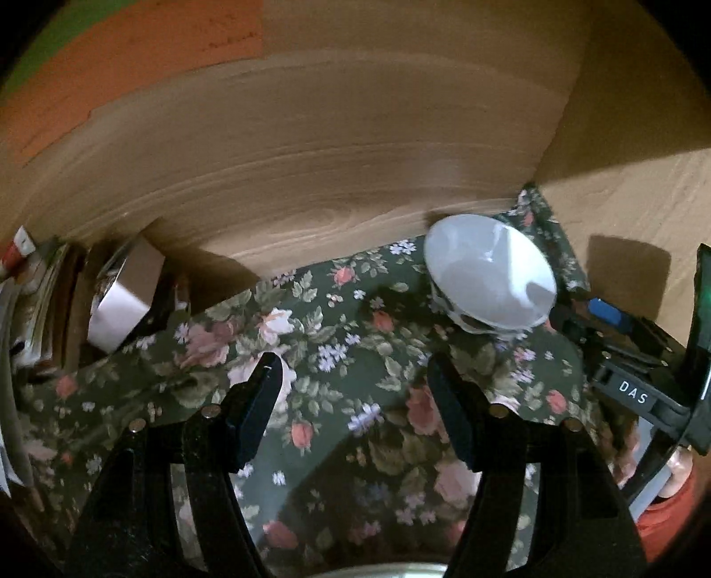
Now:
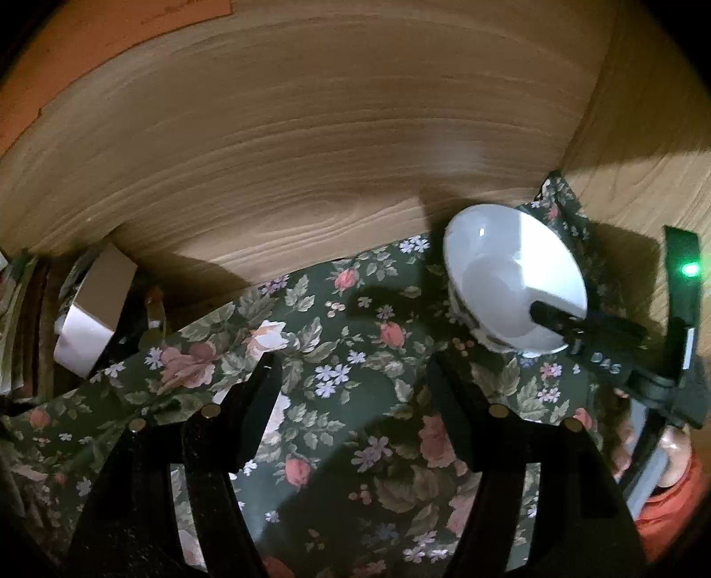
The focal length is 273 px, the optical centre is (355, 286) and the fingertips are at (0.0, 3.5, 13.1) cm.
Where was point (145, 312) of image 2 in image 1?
[173, 295]
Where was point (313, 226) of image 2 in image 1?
[316, 229]
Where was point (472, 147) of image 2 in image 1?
[451, 165]
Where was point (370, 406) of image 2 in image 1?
[364, 379]
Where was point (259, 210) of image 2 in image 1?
[271, 215]
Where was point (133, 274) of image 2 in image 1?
[161, 264]
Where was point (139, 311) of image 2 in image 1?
[167, 295]
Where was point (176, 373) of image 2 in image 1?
[198, 348]
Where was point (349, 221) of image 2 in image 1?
[346, 227]
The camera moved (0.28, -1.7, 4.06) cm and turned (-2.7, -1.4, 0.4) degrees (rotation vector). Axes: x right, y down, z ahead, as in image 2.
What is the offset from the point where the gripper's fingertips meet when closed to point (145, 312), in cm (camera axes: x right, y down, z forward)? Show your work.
Same point in image 1: (173, 295)
Lens distortion: too large to triangulate
Estimated depth ≈ 14.6 cm
Right of the camera ≈ -14.3 cm
Down from the camera ≈ 1.8 cm
From the fingertips = (right, down, depth) - fingertips = (-14.3, 1.8, 14.6) - (0.0, 3.5, 13.1) = (-14.3, -1.7, 1.5) cm
Between the fingers? no
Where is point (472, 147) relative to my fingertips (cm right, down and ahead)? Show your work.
Same point in image 1: (451, 165)
Lens distortion: too large to triangulate
Estimated depth ≈ 18.9 cm
Right of the camera ≈ 9.7 cm
Down from the camera ≈ -11.5 cm
From the fingertips = (right, down, depth) - fingertips = (9.7, -11.5, 18.9) - (0.0, 3.5, 13.1) = (9.7, -15.0, 5.8) cm
Between the fingers? no
